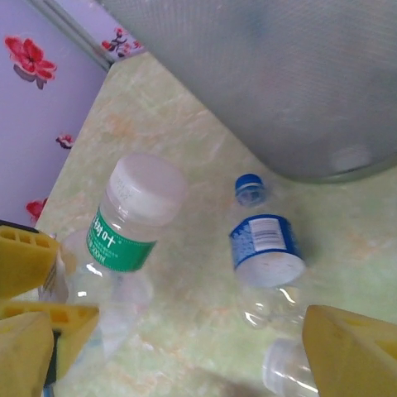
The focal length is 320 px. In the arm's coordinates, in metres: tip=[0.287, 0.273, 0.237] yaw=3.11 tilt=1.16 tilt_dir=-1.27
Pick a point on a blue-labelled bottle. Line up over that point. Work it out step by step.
Blue-labelled bottle: pixel (265, 249)
Where the gripper would land: (359, 381)
Error right in the image: about -0.027 m
Error up in the image: about 0.092 m
Image right, in the arm's axes = (cos(yaw), sin(yaw)) = (cos(3.11), sin(3.11)) = (-1.000, 0.032)
Image up, in the arm's axes = (-sin(yaw), cos(yaw)) = (-0.032, -1.000)
Move = error right * image right + error up * image up = -0.027 * (-1.000, 0.032) + 0.092 * (-0.032, -1.000) = (0.024, -0.093) m
New position = tip + move = (0.287, 0.273) + (0.024, -0.093) = (0.311, 0.180) m
Length of the move = sqrt(0.024^2 + (-0.093)^2) = 0.096 m
Lined up already (within 0.02 m)? 0.096 >= 0.02, so no
